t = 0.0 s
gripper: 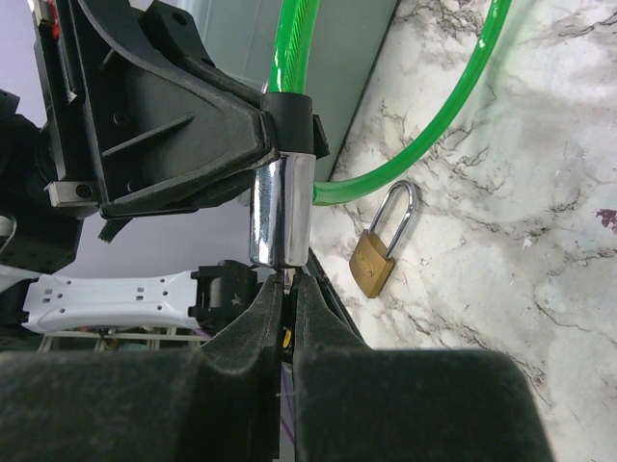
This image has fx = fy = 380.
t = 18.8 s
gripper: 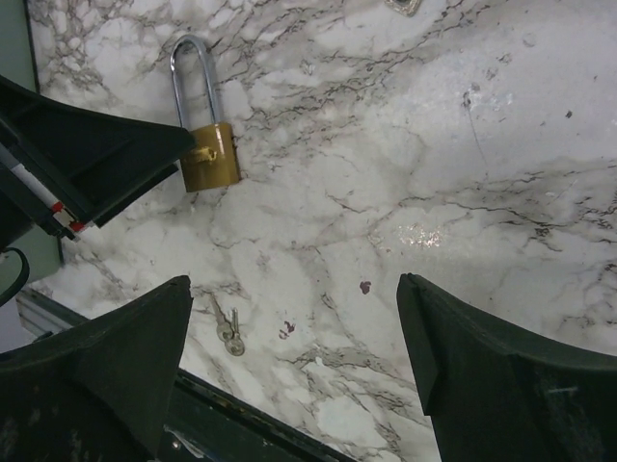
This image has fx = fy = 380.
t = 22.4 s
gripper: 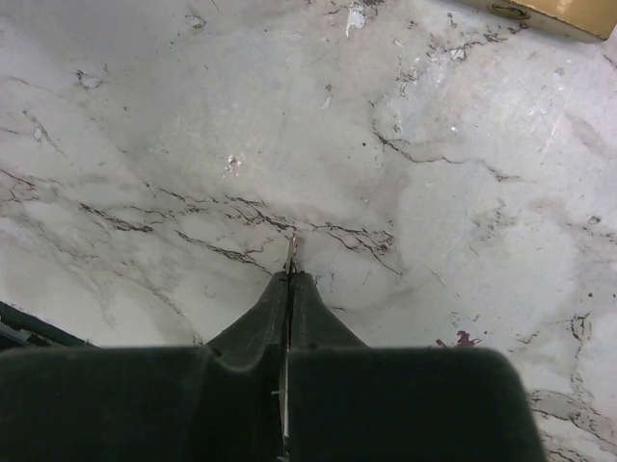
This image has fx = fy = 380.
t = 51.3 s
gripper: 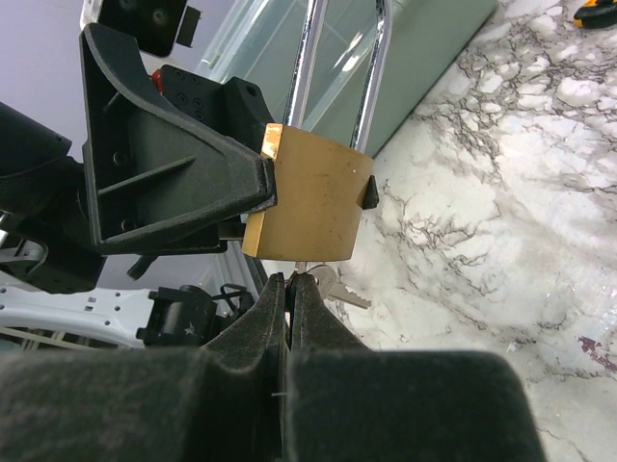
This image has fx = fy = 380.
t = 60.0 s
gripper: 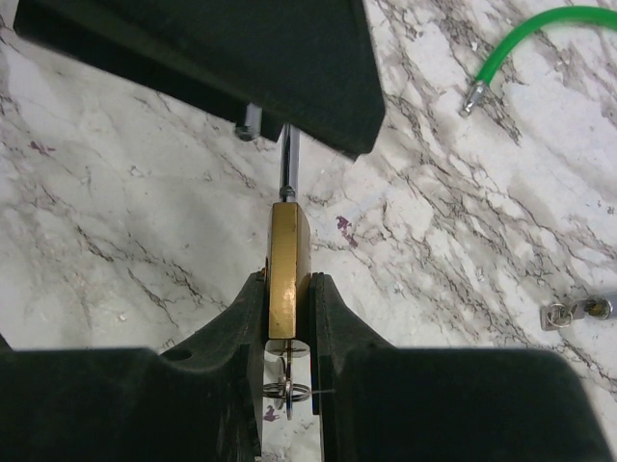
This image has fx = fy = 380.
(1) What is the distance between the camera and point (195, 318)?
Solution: 24.0 centimeters
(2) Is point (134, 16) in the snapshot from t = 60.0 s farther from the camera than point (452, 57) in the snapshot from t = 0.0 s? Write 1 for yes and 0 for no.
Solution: 0
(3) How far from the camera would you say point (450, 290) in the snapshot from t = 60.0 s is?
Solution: 28.1 centimeters
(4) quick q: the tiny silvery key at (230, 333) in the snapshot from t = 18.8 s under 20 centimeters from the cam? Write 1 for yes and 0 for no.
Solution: 0
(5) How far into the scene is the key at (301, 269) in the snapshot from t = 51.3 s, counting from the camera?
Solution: 14.1 centimeters
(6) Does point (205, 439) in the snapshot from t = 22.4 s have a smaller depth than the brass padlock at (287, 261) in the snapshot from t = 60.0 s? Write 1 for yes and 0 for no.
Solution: 1
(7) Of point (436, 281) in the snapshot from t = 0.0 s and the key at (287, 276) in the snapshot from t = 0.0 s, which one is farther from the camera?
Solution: point (436, 281) in the snapshot from t = 0.0 s
